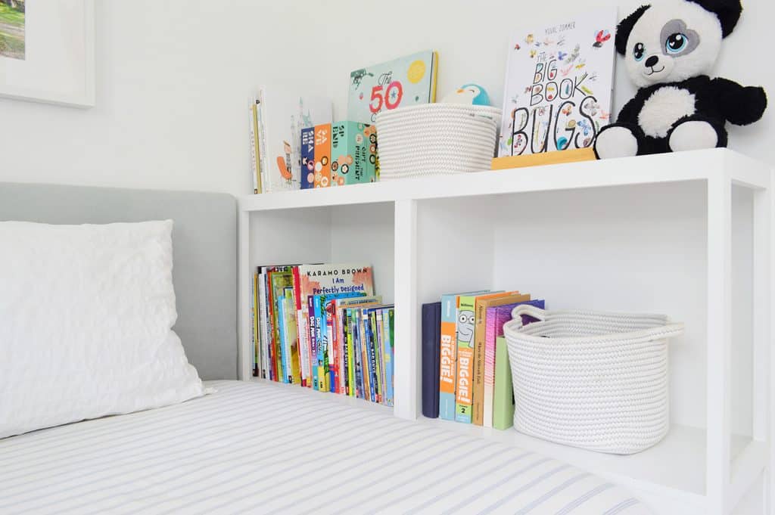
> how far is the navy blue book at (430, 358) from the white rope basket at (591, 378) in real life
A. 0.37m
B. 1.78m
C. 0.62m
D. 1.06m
A
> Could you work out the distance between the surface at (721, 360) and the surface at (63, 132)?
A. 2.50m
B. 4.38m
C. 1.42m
C
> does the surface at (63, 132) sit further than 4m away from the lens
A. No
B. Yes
A
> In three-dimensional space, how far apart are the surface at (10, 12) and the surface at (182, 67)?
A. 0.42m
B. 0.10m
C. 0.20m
A
